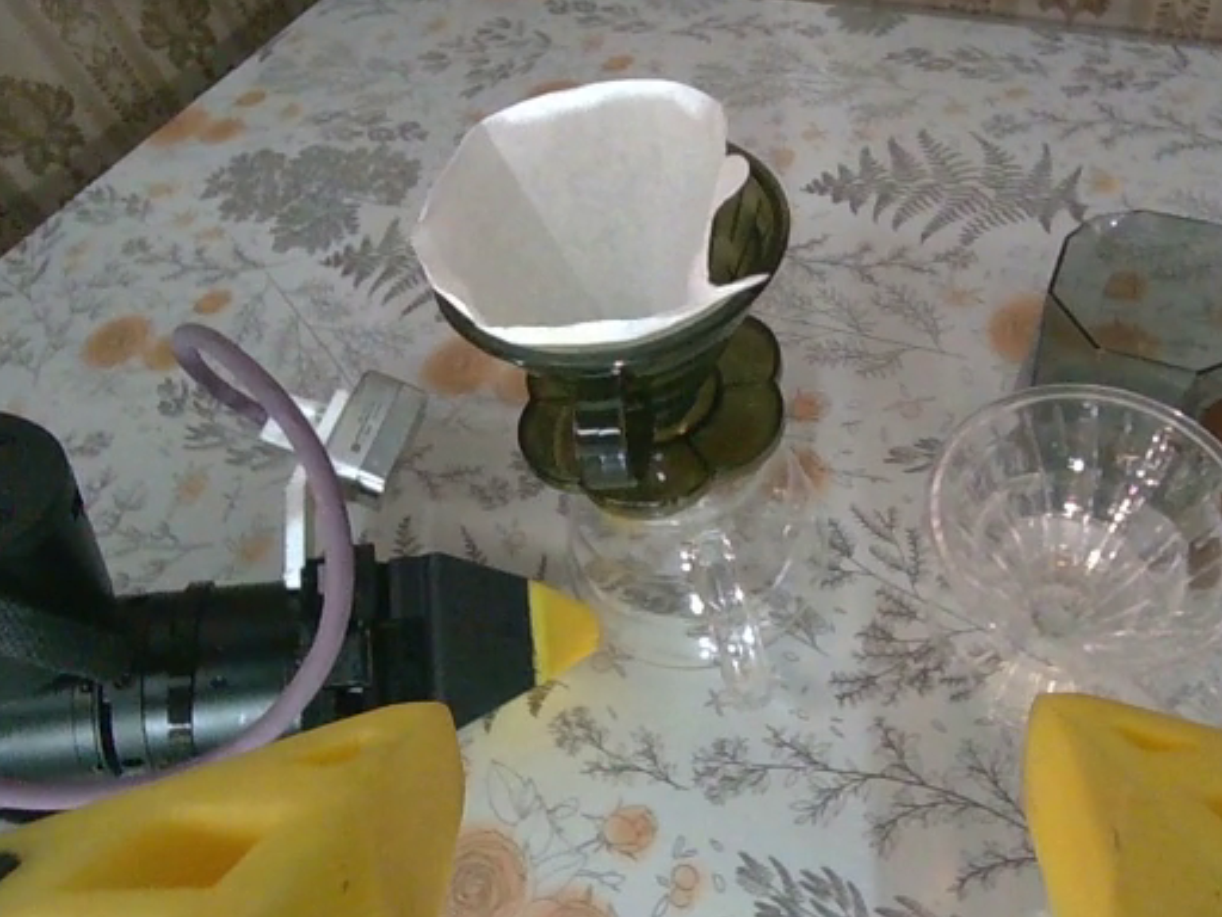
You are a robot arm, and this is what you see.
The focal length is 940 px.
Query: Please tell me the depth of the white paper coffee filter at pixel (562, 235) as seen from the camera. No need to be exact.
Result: approx. 30 centimetres
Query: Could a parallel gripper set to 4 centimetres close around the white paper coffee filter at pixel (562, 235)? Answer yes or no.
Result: no
